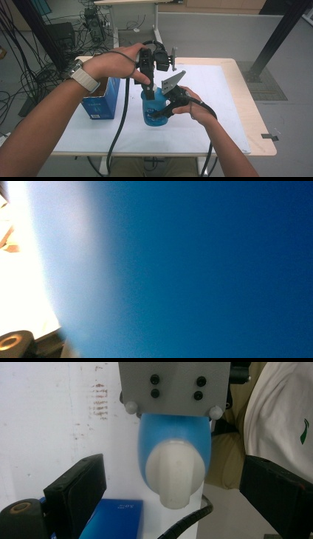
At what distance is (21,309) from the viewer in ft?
0.97

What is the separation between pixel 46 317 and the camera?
309 mm

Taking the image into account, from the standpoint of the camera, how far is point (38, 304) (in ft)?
1.04

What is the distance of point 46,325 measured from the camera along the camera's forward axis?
0.988 feet
